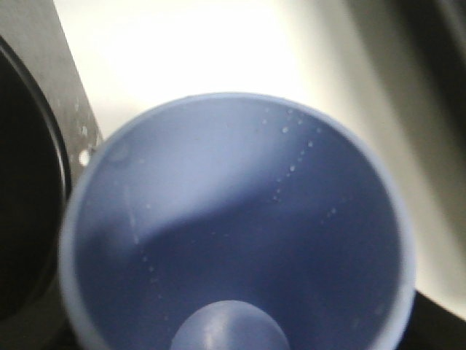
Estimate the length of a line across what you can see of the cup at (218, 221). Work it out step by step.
Actual size: about 9.1 cm
Edge pixels: (63, 221), (408, 221)
Size in pixels = 408 - 63 = 345 px
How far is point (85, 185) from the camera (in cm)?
9.7
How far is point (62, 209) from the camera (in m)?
0.138
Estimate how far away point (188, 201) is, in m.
0.139
